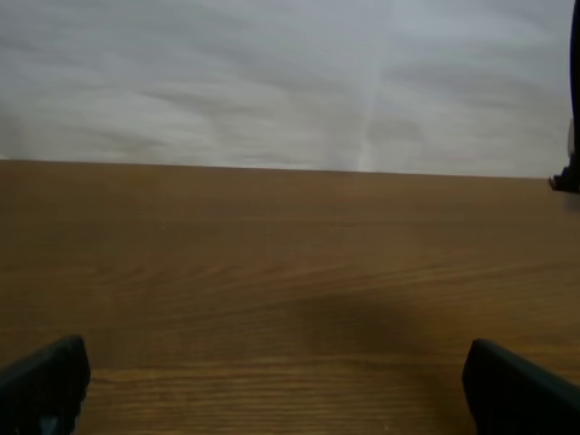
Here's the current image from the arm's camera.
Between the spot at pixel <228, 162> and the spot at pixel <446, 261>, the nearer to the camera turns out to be the spot at pixel <446, 261>.
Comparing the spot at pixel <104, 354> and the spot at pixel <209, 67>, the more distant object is the spot at pixel <209, 67>.
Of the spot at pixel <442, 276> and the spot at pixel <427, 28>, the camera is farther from the spot at pixel <427, 28>.
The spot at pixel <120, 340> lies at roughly 12.0 inches from the camera.
